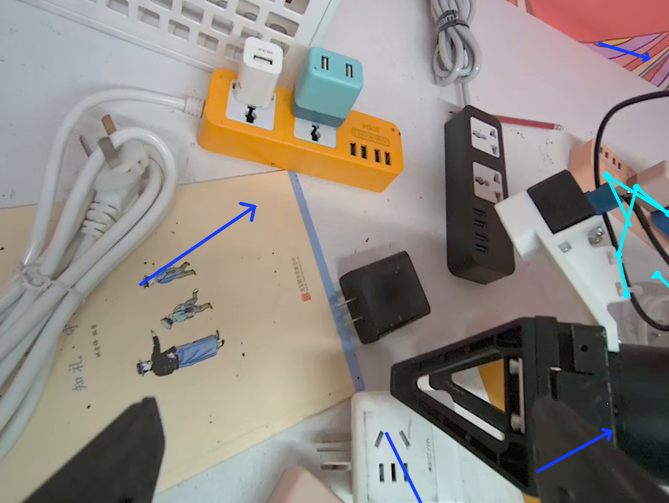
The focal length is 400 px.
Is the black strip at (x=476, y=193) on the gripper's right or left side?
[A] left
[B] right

B

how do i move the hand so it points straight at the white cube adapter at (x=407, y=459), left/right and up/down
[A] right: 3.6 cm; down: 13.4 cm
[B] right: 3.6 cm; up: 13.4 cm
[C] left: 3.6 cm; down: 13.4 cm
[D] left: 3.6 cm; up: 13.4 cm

A

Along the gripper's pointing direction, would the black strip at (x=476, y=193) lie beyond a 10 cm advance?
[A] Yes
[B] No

A

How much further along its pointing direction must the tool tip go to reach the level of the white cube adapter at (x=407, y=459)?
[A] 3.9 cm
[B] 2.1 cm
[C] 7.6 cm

C

